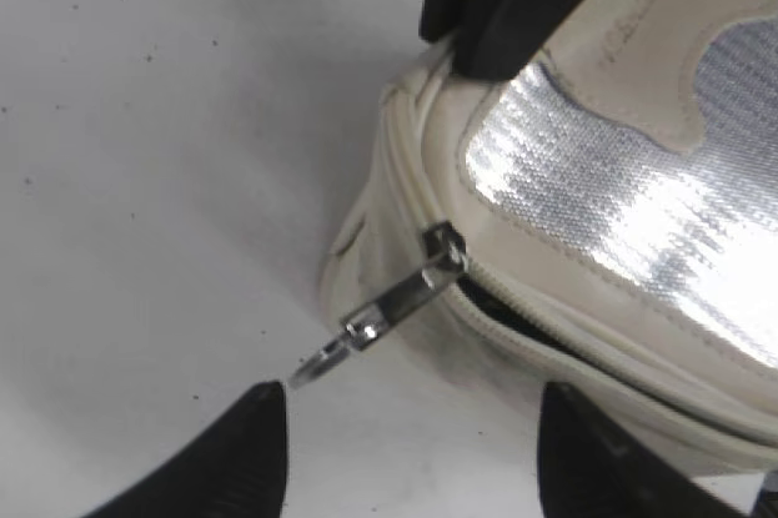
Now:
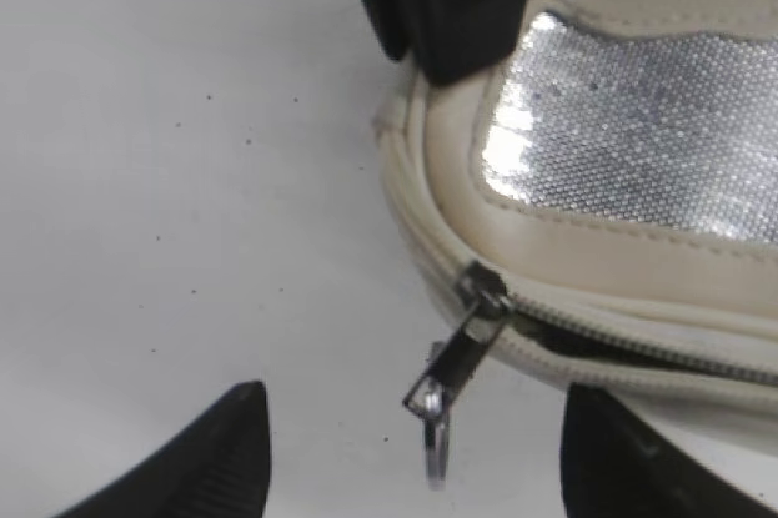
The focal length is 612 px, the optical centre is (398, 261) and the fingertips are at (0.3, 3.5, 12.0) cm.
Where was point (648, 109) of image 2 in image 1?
[586, 165]
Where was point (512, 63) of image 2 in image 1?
[506, 87]
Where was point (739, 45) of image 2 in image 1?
[655, 147]
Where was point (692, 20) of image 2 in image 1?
[631, 117]
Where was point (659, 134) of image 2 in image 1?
[589, 185]
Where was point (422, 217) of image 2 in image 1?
[415, 169]
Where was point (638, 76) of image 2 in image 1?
[585, 139]
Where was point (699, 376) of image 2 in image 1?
[577, 364]
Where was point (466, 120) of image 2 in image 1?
[464, 113]
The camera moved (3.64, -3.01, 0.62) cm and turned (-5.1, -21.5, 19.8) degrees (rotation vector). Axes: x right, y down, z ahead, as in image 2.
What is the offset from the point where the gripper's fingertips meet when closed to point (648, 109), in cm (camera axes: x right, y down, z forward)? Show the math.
Match in image 1: (586, 165)
Lens distortion: small
Without the rotation = (586, 165) rotated by (5.1, 21.5, -19.8) degrees = (820, -36)
Disparity in x = 820 - 648 = 172 px
Pixels from centre = 820 - 398 = 422 px
Depth = (focal length · move right - pixels from centre · move ahead) / disparity = (612 · 3.64 - 422 · 0.62) / 172 = (2227.68 - 261.64) / 172 = 1966.04 / 172 = 11.4 cm
Right of the camera = (x - centre x) · depth / focal length = (648 - 398) · 11.4 / 612 = 4.7 cm
Down from the camera = (y - centre y) · depth / focal length = (109 - 261) · 11.4 / 612 = -2.8 cm
Offset = (right, down, depth) - fingertips = (4.7, -2.8, 11.4) - (0.3, 3.5, 12.0) = (4.4, -6.3, -0.6) cm
Between the fingers? no
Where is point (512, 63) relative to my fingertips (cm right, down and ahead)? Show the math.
Match in image 1: (506, 87)
Lens distortion: small
Without the rotation = (506, 87) rotated by (5.1, 21.5, -19.8) degrees = (684, -76)
Disparity in x = 684 - 512 = 172 px
Pixels from centre = 684 - 398 = 286 px
Depth = (focal length · move right - pixels from centre · move ahead) / disparity = (612 · 3.64 - 286 · 0.62) / 172 = (2227.68 - 177.32) / 172 = 2050.36 / 172 = 11.9 cm
Right of the camera = (x - centre x) · depth / focal length = (512 - 398) · 11.9 / 612 = 2.2 cm
Down from the camera = (y - centre y) · depth / focal length = (63 - 261) · 11.9 / 612 = -3.9 cm
Offset = (right, down, depth) - fingertips = (2.2, -3.9, 11.9) - (0.3, 3.5, 12.0) = (1.9, -7.4, -0.1) cm
Between the fingers? no
